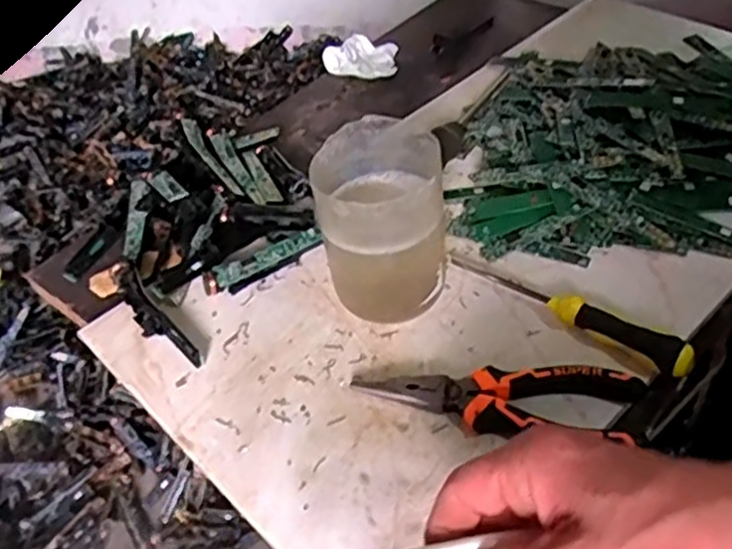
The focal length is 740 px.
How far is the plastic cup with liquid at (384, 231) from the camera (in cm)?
44.9
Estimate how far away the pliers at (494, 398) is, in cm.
41.6
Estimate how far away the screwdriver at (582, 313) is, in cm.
46.0
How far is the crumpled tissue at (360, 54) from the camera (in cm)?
71.6
